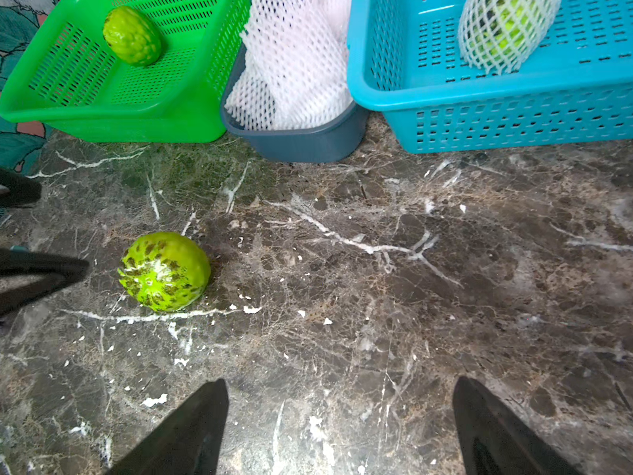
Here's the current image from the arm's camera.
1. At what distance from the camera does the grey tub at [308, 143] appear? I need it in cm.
27.0cm
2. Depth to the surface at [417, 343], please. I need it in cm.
22.2cm
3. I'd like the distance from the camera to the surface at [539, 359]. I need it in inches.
7.5in
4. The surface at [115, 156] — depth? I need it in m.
0.460m
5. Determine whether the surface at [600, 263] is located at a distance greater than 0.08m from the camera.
Yes
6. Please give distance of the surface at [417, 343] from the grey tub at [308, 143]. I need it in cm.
20.3cm
